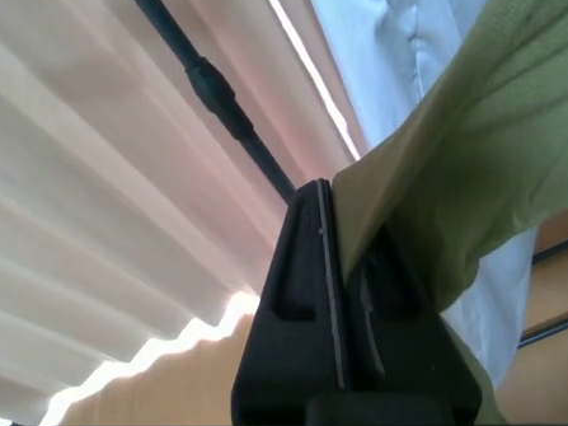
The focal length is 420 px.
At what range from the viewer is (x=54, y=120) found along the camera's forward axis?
71.6 centimetres

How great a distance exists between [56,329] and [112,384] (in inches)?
14.93

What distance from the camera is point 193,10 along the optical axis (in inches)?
25.28

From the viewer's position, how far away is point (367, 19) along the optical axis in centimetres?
24.0

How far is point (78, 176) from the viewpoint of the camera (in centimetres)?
81.5

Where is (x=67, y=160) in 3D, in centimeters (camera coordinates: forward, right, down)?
(78.6, -41.0, -10.0)

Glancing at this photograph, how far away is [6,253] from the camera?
2.941 ft

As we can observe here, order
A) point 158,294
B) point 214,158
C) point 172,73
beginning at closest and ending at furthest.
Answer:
point 172,73, point 214,158, point 158,294

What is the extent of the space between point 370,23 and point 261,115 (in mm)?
573

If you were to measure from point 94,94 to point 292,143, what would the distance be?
14.81 inches

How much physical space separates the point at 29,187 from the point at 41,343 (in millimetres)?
593

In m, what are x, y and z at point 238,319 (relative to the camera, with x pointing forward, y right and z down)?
(1.304, -0.144, 0.336)

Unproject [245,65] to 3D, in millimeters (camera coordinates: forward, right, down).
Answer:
(720, -67, -260)

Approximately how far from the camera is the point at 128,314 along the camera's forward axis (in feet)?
3.80

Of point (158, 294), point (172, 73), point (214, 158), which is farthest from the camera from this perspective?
point (158, 294)

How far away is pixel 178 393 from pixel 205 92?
3.712 ft

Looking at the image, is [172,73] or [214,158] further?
[214,158]

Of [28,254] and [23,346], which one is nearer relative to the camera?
[28,254]

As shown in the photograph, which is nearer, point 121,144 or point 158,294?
point 121,144

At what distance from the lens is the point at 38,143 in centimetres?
74.7

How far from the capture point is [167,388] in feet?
4.27

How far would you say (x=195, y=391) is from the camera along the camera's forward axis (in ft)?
4.11

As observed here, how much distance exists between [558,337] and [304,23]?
0.81 m
